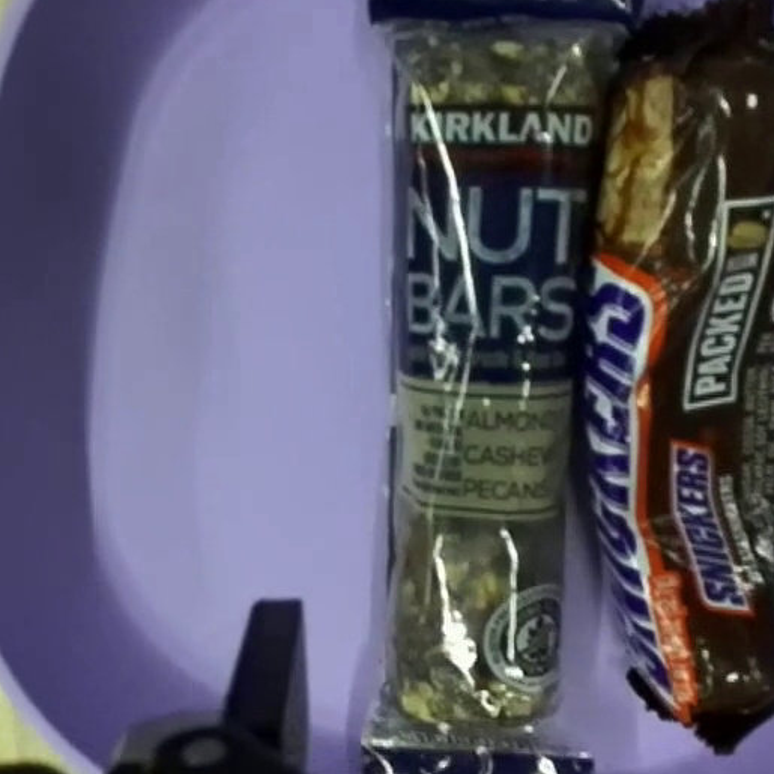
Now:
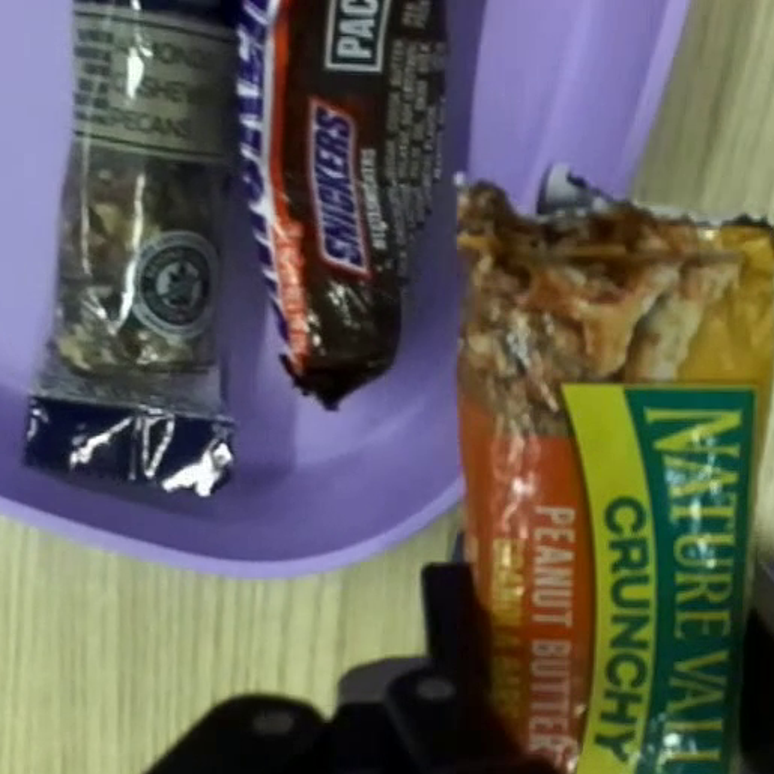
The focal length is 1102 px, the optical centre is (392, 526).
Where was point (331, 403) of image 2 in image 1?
[724, 749]
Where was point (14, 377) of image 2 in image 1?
[328, 719]
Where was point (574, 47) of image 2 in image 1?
out of view
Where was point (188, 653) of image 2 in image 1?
out of view
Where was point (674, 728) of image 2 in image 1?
out of view
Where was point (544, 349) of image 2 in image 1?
out of view
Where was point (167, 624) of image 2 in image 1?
out of view
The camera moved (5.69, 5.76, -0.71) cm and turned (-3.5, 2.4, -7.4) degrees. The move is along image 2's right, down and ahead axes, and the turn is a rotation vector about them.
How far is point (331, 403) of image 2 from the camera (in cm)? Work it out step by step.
In image 1: (724, 749)
Lens distortion: small
With the camera's turn undone = (724, 749) rotated by (3.5, -2.4, 7.4) degrees = (645, 715)
Parallax in x = 645 - 331 = 314 px
Pixels from centre = 645 - 392 = 253 px
Depth = (focal length * move right - pixels from centre * move ahead) / parallax = (1102 * 5.69 - 253 * (-0.71)) / 314 = (6270.38 - (-179.63)) / 314 = 6450.01 / 314 = 20.5 cm
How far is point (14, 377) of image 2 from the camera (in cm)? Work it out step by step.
In image 1: (328, 719)
Lens distortion: small
With the camera's turn undone = (328, 719) rotated by (3.5, -2.4, 7.4) degrees = (262, 638)
Parallax in y = 638 - 377 = 261 px
Pixels from centre = 638 - 526 = 112 px
Depth = (focal length * move down - pixels from centre * move ahead) / parallax = (1102 * 5.76 - 112 * (-0.71)) / 261 = (6347.52 - (-79.52)) / 261 = 6427.04 / 261 = 24.6 cm
